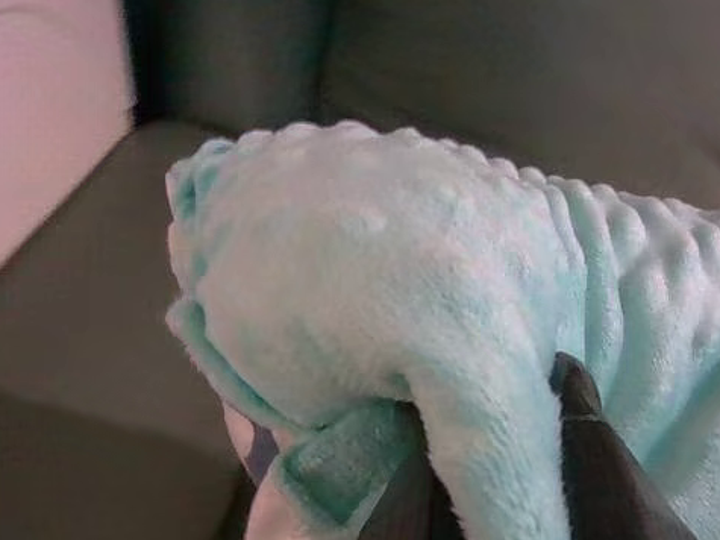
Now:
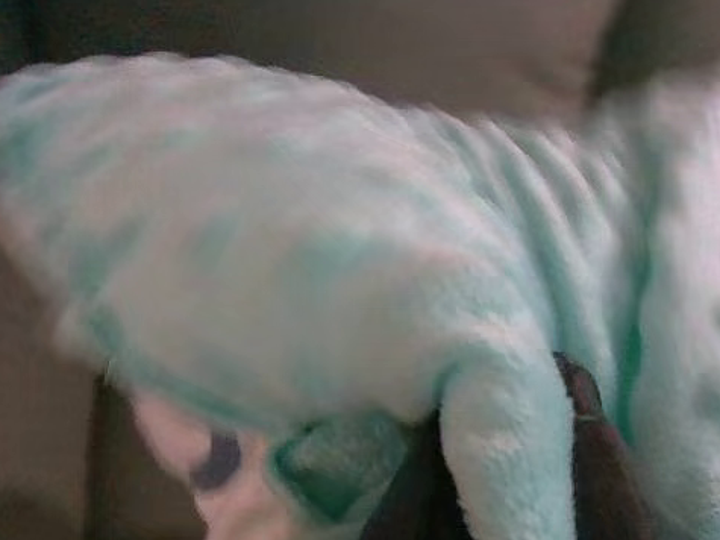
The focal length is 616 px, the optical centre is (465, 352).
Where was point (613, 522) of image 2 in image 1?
on the gripper
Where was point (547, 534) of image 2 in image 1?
moved
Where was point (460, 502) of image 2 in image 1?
on the gripper
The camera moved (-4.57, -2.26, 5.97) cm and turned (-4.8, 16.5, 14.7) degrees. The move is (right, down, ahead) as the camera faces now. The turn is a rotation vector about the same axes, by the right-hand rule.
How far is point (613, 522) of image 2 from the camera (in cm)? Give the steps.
Same point in image 1: it moves with the camera, so can't triangulate
Depth ≈ 6.4 cm
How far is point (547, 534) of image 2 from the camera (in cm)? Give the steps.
Same point in image 1: it moved, so can't triangulate
Depth ≈ 6.0 cm
